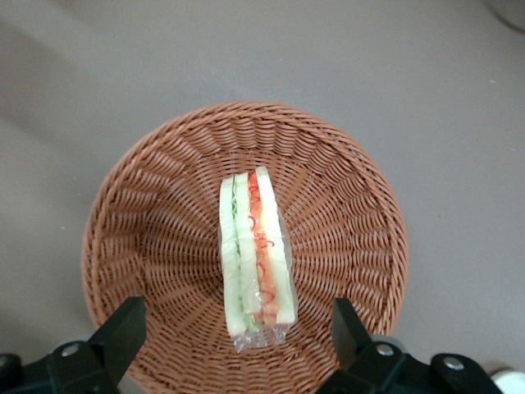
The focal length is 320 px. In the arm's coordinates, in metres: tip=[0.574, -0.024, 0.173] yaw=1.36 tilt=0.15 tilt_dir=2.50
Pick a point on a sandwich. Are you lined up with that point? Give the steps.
Sandwich: pixel (255, 255)
Going straight down, the gripper lands at: (241, 271)
Error right in the picture: about 0.010 m
Error up in the picture: about 0.009 m
Picture right, in the arm's axes = (cos(yaw), sin(yaw)) = (cos(1.36), sin(1.36)) = (0.209, 0.978)
Picture up, in the arm's axes = (-sin(yaw), cos(yaw)) = (-0.978, 0.209)
Move = error right * picture right + error up * picture up = 0.010 * (0.209, 0.978) + 0.009 * (-0.978, 0.209) = (-0.007, 0.012) m
Goal = tip + move = (0.574, -0.024) + (-0.007, 0.012) = (0.567, -0.012) m
Length of the move = sqrt((-0.007)^2 + 0.012^2) = 0.014 m
Lined up (within 0.02 m)? 0.014 < 0.02, so yes
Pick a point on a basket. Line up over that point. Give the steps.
Basket: pixel (148, 213)
Going straight down, the gripper lands at: (241, 271)
Error right in the picture: about -0.094 m
Error up in the picture: about 0.037 m
Picture right, in the arm's axes = (cos(yaw), sin(yaw)) = (cos(1.36), sin(1.36)) = (0.209, 0.978)
Picture up, in the arm's axes = (-sin(yaw), cos(yaw)) = (-0.978, 0.209)
Move = error right * picture right + error up * picture up = -0.094 * (0.209, 0.978) + 0.037 * (-0.978, 0.209) = (-0.056, -0.084) m
Goal = tip + move = (0.574, -0.024) + (-0.056, -0.084) = (0.518, -0.108) m
Length of the move = sqrt((-0.056)^2 + (-0.084)^2) = 0.101 m
Lined up before the move (within 0.02 m)? 0.101 >= 0.02, so no
